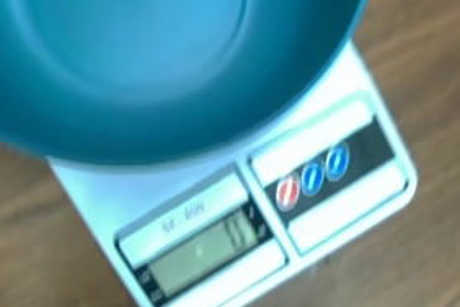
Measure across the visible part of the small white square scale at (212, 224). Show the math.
True size ~ 15.4 cm
Edges: (108, 257), (381, 97)
Size in the image = sqrt((381 - 108)**2 + (257 - 97)**2) = 316 px
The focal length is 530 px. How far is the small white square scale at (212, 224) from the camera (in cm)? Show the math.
Depth = focal length * true size / size in the image = 530 * 15.4 / 316 = 25.8 cm
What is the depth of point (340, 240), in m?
0.27
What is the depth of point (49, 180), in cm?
26.4
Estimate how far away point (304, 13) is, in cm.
21.4
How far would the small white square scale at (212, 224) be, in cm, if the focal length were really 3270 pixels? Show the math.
Depth = focal length * true size / size in the image = 3270 * 15.4 / 316 = 159.4 cm
